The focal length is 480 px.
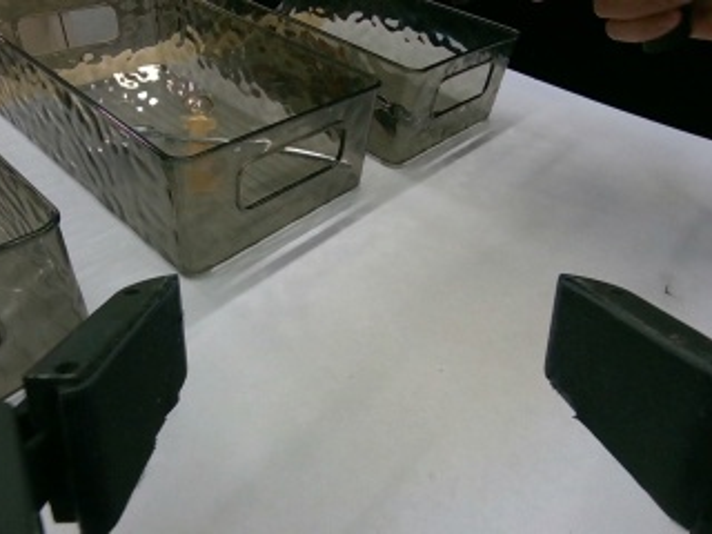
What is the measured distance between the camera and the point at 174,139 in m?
0.353

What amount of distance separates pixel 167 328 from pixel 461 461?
16.2 centimetres

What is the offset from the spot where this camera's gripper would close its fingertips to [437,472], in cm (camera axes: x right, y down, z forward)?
(3.1, 7.8, 8.9)

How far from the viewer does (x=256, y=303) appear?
256mm

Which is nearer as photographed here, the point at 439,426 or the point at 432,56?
the point at 439,426

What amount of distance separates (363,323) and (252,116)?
228 mm

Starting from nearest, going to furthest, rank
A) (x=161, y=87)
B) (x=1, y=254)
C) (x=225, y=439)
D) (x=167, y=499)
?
(x=1, y=254) < (x=167, y=499) < (x=225, y=439) < (x=161, y=87)

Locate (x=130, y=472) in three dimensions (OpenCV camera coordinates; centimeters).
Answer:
(-3.5, 3.2, 7.2)

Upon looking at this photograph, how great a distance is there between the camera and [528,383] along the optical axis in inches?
9.59

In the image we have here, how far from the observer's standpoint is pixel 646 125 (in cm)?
49.0

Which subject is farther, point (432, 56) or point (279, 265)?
point (432, 56)

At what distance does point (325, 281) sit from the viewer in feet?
0.907

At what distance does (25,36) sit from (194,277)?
0.859 ft

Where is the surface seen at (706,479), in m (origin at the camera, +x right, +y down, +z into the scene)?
(0.046, 0.028, 0.066)

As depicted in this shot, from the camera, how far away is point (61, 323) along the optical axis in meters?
0.196

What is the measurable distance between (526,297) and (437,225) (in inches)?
2.95

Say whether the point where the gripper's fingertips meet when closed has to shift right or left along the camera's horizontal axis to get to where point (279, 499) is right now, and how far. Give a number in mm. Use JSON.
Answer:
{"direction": "left", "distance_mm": 33}

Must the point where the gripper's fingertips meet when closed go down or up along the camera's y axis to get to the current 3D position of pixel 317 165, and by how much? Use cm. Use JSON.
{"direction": "up", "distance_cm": 7.4}

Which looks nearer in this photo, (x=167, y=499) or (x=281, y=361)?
(x=167, y=499)

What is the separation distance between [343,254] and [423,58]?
279 mm

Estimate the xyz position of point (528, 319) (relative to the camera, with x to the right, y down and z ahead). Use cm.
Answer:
(9.6, 2.9, 27.6)

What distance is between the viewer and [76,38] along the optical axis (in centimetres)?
38.3

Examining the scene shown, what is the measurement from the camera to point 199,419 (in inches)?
8.06

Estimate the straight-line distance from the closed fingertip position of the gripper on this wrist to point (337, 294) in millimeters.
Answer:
157

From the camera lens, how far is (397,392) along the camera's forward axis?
9.02 inches

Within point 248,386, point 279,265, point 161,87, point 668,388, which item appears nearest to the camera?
point 668,388

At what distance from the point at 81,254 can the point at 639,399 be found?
0.275 m
